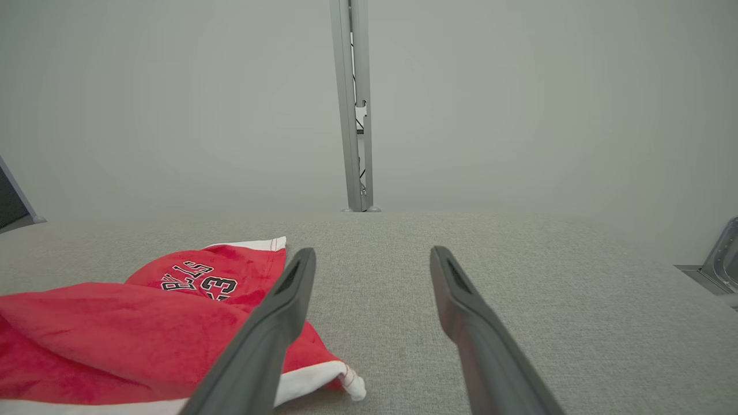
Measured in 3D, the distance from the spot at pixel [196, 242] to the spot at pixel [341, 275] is 21 cm.
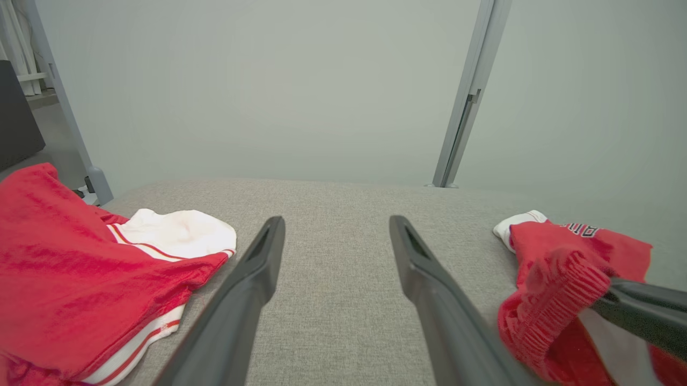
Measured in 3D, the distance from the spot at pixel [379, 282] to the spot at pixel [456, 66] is 59 cm.
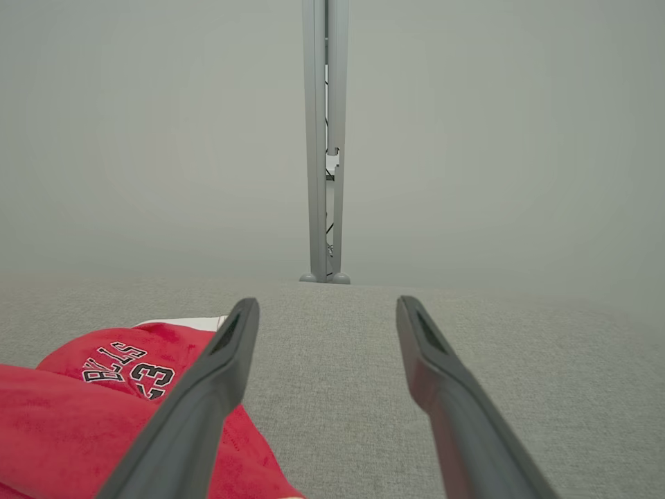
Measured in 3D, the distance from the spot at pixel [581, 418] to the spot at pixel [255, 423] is 24 cm.
